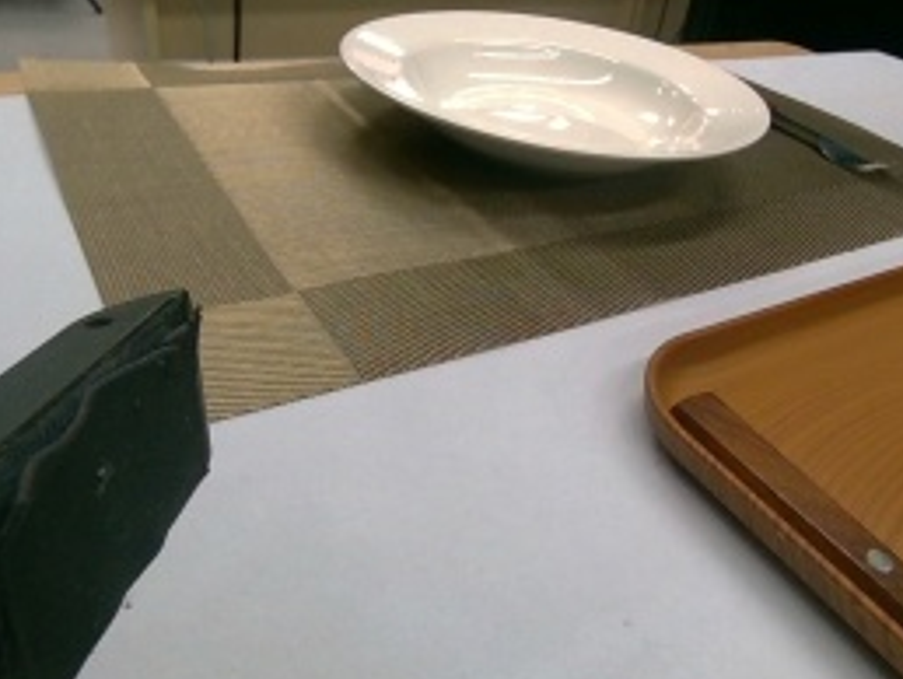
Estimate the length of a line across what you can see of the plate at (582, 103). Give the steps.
Actual span ≈ 19.7 cm
Edges: (345, 57), (762, 133)
Apparent span = √((762 − 345)² + (133 − 57)²) = 424 px
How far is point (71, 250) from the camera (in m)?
0.252
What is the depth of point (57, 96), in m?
0.358
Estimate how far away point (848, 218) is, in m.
0.369
